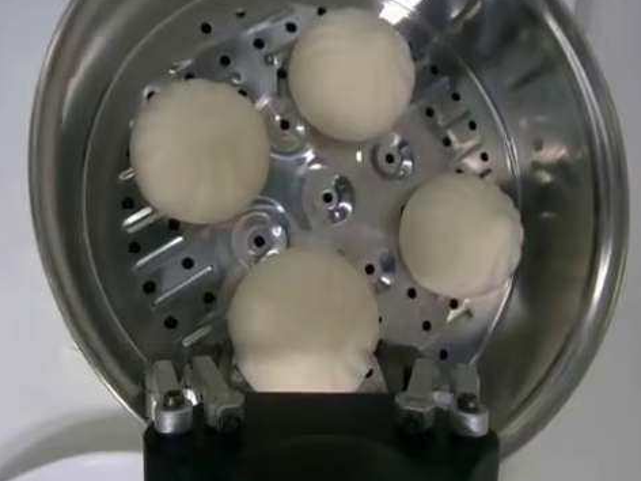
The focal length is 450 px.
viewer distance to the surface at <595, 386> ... 20 in
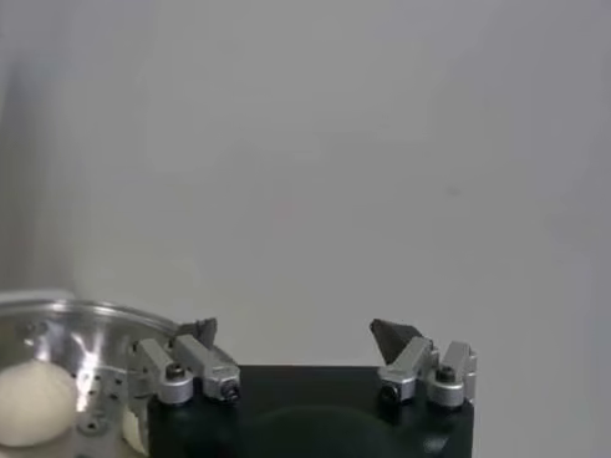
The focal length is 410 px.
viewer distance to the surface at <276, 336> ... 22 in
